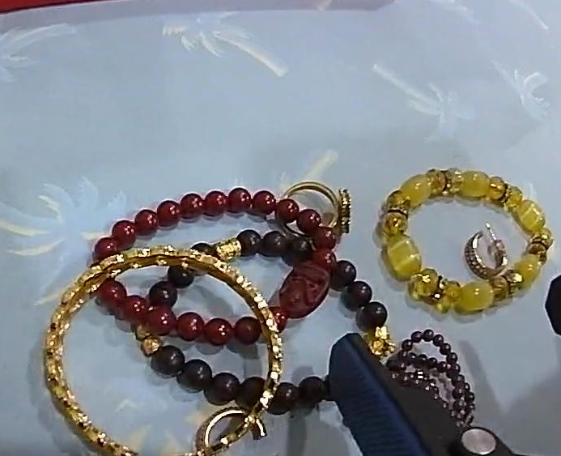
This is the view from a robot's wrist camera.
Work out how far the surface at (207, 426) is from the surface at (330, 441). Use centimetres.
Answer:
From the surface at (207, 426) to the surface at (330, 441) it is 3.4 centimetres.
Which is the more distant of the surface at (214, 415) and the surface at (238, 219)?
Answer:
Between the surface at (214, 415) and the surface at (238, 219), the more distant from the lens is the surface at (238, 219).
I'd like the distance from the camera to the surface at (244, 314). Use centimetres.
Answer:
The camera sees the surface at (244, 314) at a depth of 14.1 centimetres.
Give me the range from the camera to the surface at (330, 441). Use centimetres.
Answer:
The camera sees the surface at (330, 441) at a depth of 12.8 centimetres.
For the log: distance between the surface at (244, 314) and the surface at (238, 219) in centimetres?
Answer:
In the real scene, the surface at (244, 314) and the surface at (238, 219) are separated by 3.2 centimetres, point to point.
From where the camera sits, does the surface at (371, 265) lie nearer than the surface at (207, 426)? Write 1 for yes and 0 for no.
Answer:
0
